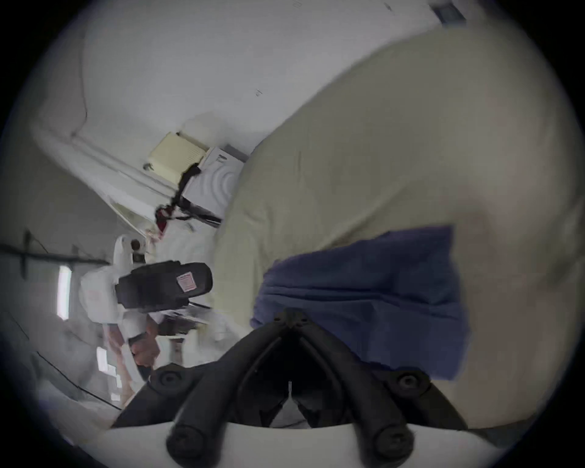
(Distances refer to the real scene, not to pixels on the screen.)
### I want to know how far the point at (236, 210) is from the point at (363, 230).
Between the point at (236, 210) and the point at (363, 230), the distance is 28.4 inches.

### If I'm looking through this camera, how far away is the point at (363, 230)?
The point at (363, 230) is at a depth of 7.8 inches.

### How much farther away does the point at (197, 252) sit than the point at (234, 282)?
The difference in camera distance, the point at (197, 252) minus the point at (234, 282), is 23.3 inches.

